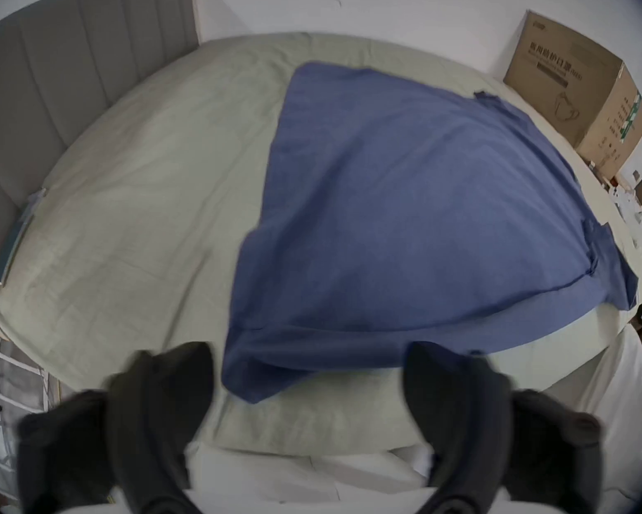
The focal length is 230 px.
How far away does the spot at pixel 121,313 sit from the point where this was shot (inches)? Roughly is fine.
Approximately 5 in.
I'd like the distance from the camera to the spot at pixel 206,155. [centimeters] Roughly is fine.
Roughly 21 cm from the viewpoint.
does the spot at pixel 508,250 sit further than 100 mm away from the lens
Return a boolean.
True
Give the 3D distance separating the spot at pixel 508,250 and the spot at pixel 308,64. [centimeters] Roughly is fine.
48 cm or so.
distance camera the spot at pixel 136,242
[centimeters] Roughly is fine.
The spot at pixel 136,242 sits about 15 cm away.
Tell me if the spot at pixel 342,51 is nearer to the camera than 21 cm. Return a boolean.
False
